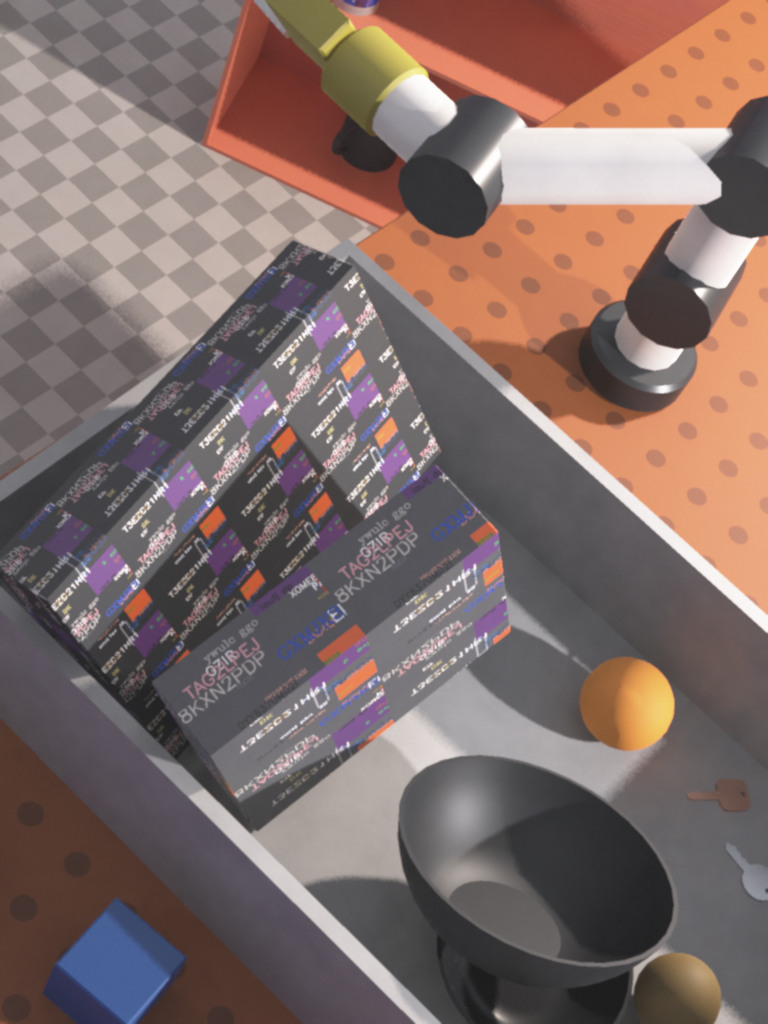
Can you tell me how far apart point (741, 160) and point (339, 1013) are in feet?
2.077

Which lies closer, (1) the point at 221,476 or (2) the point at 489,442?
(1) the point at 221,476

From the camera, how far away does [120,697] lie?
3.876 ft

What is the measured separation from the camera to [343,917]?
4.069 ft

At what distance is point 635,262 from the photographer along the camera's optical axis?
1.629 metres

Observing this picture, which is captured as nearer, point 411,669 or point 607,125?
point 411,669

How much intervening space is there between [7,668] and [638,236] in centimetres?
72.3

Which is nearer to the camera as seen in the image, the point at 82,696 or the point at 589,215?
the point at 82,696

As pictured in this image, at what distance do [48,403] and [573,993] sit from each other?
1.384 meters

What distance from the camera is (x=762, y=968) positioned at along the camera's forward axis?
130.6cm

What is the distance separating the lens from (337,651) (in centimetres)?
111.6

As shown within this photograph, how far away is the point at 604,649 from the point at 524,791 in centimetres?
18.0

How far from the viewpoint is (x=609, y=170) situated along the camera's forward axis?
1.337m

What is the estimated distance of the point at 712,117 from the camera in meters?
1.754

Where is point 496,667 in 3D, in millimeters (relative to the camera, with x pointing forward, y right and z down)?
(1373, 81, 112)

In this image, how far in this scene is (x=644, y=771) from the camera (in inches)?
53.64

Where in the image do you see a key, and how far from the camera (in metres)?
(726, 795), 1.368 metres

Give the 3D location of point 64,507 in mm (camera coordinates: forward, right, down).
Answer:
(1134, -190, -3)
